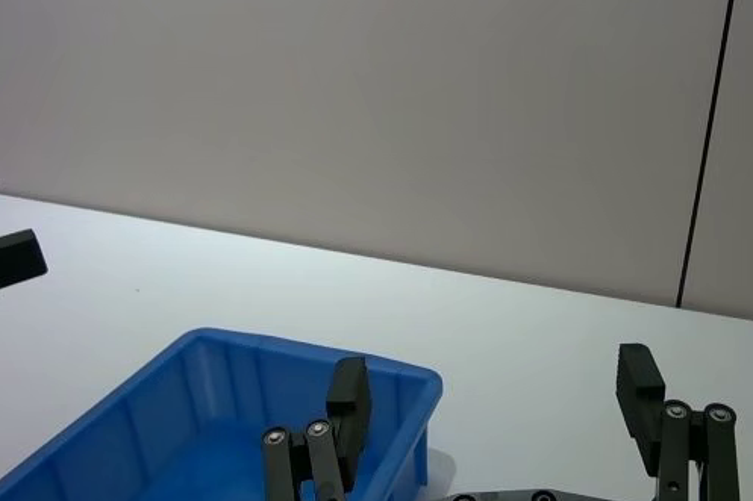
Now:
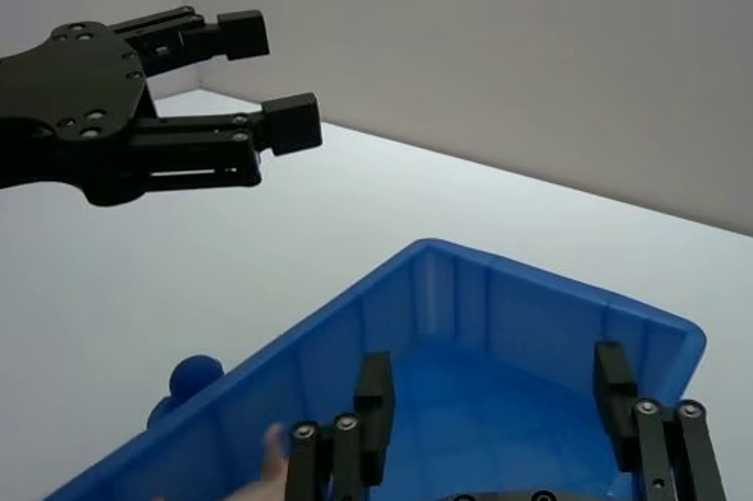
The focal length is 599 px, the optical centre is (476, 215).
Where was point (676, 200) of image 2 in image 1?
[447, 255]
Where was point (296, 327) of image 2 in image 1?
[53, 442]
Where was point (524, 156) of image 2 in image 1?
[310, 229]
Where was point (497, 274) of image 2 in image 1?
[266, 353]
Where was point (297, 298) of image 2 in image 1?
[70, 407]
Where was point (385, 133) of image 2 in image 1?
[169, 219]
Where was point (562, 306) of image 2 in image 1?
[326, 374]
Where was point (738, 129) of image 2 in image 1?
[486, 191]
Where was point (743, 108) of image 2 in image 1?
[486, 173]
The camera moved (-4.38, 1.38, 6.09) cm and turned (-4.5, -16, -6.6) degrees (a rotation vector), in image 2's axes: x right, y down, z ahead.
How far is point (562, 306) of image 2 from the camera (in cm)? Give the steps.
In image 1: (326, 374)
Lens distortion: small
Corrected for the turn = (326, 374) rotated by (4.5, 16, 6.6) degrees = (483, 312)
Shift in x = 483 - 562 = -79 px
Pixels from centre = 483 - 476 = 7 px
Depth = (focal length * move right - pixels from centre * move ahead) / shift = (599 * (-4.38) - 7 * 6.09) / (-79) = (-2623.62 - 42.63) / (-79) = -2666.25 / (-79) = 33.8 cm
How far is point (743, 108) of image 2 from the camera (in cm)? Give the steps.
In image 1: (486, 173)
Lens distortion: small
Corrected for the turn = (486, 173) rotated by (4.5, 16, 6.6) degrees = (667, 134)
Shift in x = 667 - 743 = -76 px
Pixels from centre = 667 - 476 = 191 px
Depth = (focal length * move right - pixels from centre * move ahead) / shift = (599 * (-4.38) - 191 * 6.09) / (-76) = (-2623.62 - 1163.19) / (-76) = -3786.81 / (-76) = 49.8 cm
